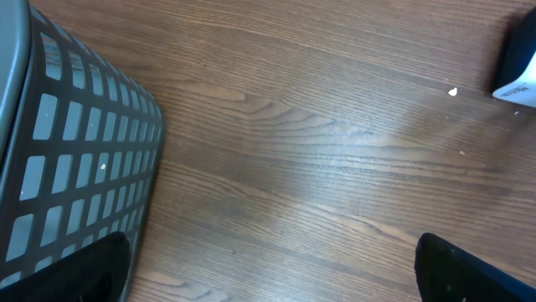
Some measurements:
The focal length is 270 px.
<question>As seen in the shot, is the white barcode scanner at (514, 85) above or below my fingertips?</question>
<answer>Above</answer>
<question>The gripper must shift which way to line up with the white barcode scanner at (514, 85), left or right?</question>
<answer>Right</answer>
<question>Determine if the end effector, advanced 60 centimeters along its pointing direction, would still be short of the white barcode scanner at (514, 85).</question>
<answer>Nope</answer>
